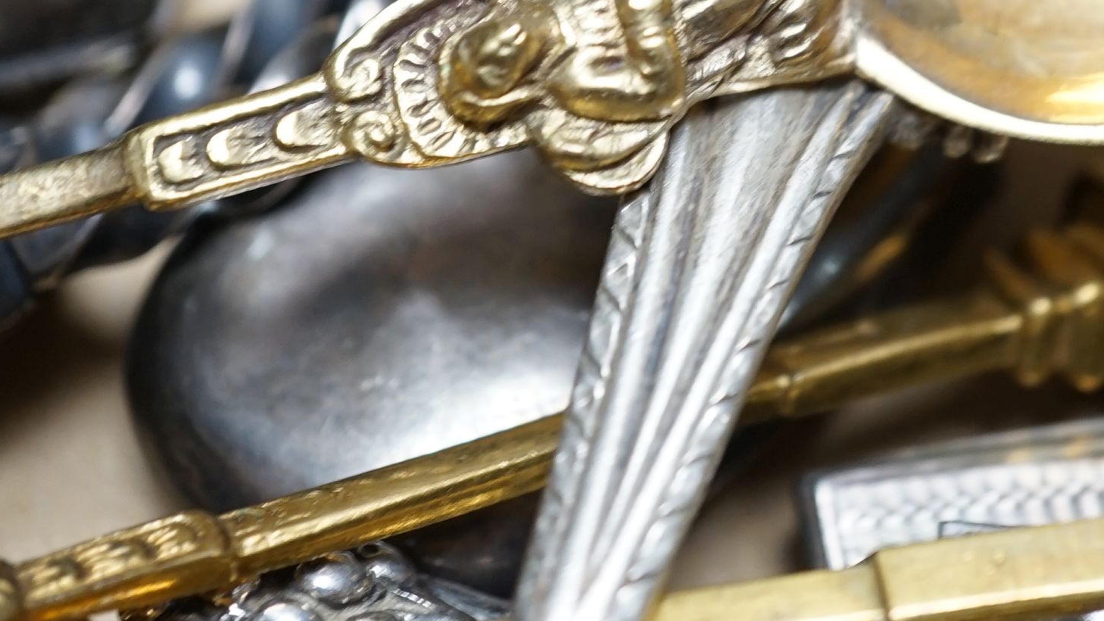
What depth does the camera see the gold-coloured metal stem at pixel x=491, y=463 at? Close to 174 mm.
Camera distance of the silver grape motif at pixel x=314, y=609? 172 mm or so.
